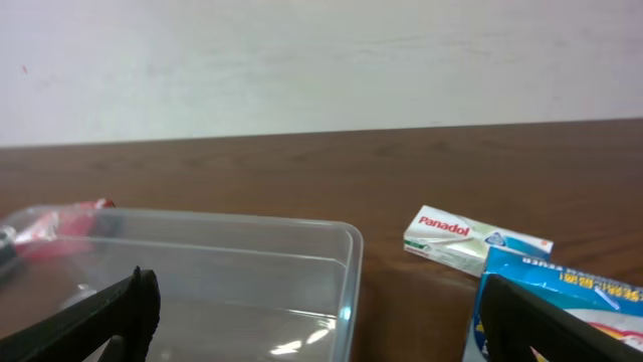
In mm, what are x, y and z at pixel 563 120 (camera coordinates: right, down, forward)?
(425, -103, 560)

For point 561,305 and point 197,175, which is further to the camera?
point 197,175

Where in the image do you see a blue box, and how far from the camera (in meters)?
[563, 293], 0.161 meters

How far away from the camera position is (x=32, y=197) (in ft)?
1.727

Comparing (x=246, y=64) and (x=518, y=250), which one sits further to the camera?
(x=246, y=64)

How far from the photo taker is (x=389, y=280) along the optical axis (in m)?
0.311

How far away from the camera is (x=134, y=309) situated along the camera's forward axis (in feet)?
0.274

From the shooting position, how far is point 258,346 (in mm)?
266

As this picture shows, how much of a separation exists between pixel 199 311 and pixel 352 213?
201mm

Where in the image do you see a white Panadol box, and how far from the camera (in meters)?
[472, 239], 0.302 meters

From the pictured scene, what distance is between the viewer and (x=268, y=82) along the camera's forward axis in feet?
1.884

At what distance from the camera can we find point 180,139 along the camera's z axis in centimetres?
67.0

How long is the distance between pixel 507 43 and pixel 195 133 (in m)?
0.571

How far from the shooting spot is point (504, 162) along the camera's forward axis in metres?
0.470

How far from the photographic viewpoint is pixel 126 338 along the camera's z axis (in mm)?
83

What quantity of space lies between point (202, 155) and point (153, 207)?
0.525ft

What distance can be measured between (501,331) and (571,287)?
0.110 meters

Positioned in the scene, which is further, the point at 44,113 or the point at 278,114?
the point at 44,113

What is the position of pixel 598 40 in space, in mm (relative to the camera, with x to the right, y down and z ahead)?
(410, -203, 473)
